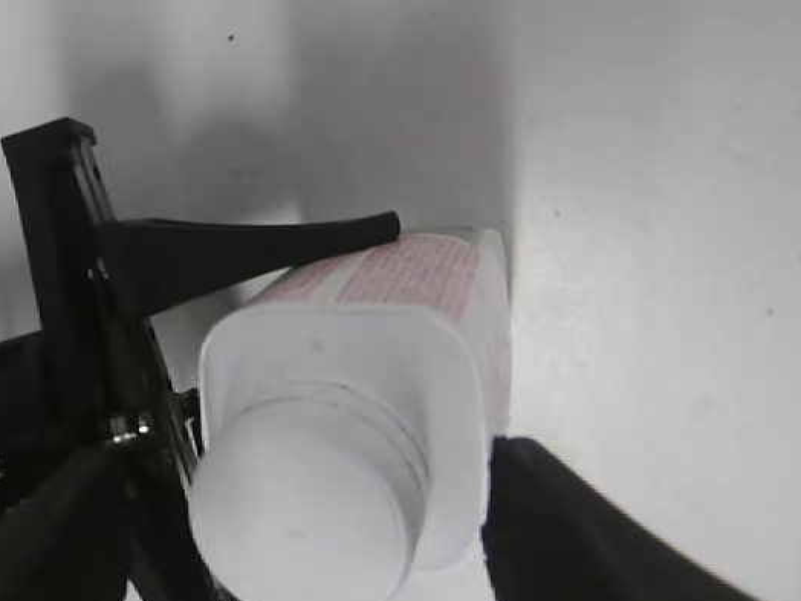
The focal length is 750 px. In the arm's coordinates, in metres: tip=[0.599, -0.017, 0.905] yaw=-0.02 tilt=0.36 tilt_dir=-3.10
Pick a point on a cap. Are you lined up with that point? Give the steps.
Cap: pixel (306, 528)
Going straight down, the gripper lands at: (309, 496)
Gap right in the picture ≈ 0.003 m
Gap up in the picture ≈ -0.001 m
Picture right, in the arm's axes = (cos(yaw), sin(yaw)) = (cos(-0.02), sin(-0.02)) = (1.000, -0.020)
Picture up, in the arm's axes = (-sin(yaw), cos(yaw)) = (0.020, 1.000)
Move = gap right × picture right + gap up × picture up = 0.003 × (1.000, -0.020) + (-0.001) × (0.020, 1.000) = (0.003, -0.001) m
New position = tip + move = (0.599, -0.017) + (0.003, -0.001) = (0.602, -0.018) m
Distance to move = √(0.003² + (-0.001)²) = 0.003 m
Lined up (within 0.02 m)? 0.003 < 0.02, so yes
